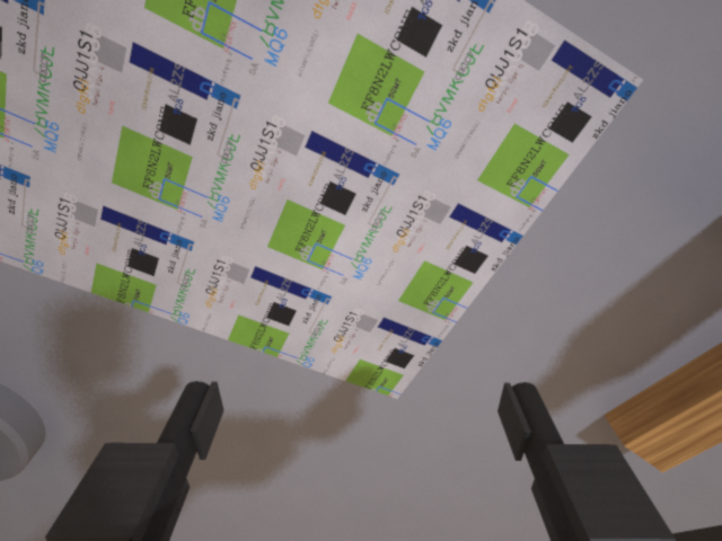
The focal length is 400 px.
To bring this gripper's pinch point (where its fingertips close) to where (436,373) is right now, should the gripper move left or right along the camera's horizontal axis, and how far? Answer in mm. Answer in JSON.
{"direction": "right", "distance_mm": 47}

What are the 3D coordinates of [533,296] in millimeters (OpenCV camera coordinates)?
(95, 15, 222)

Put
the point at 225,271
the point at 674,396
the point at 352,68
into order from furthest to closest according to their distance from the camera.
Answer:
1. the point at 674,396
2. the point at 225,271
3. the point at 352,68

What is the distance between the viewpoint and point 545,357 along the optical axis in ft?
0.802

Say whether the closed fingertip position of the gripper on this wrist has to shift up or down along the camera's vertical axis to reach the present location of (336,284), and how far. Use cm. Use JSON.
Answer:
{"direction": "up", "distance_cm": 3.9}

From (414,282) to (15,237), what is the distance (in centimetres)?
20.3

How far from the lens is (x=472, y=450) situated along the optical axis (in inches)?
11.38

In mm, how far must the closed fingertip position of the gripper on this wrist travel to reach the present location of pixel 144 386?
174

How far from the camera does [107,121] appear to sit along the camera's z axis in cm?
17.3

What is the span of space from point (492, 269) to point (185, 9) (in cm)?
17.8

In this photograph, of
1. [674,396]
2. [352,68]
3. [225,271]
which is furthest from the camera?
[674,396]

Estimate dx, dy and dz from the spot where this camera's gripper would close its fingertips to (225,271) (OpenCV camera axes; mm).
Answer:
(-71, -46, 63)

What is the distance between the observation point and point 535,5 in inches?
6.02

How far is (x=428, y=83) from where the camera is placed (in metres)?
0.166

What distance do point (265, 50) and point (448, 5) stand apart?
7.3cm

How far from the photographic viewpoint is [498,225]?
0.654 ft

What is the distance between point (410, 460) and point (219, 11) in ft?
0.954

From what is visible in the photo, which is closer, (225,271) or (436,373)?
(225,271)

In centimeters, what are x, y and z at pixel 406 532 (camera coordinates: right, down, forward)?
(3.9, 22.5, 34.5)

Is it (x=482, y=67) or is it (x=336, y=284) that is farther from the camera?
(x=336, y=284)

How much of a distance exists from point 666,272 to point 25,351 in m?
0.365

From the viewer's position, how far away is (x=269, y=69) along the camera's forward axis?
0.163 m

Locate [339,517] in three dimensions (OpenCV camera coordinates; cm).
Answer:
(-1.8, 20.5, 33.3)

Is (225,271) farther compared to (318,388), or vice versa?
(318,388)

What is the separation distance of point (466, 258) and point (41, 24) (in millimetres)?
206

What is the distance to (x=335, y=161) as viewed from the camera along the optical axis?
0.182m

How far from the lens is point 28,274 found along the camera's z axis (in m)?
0.212
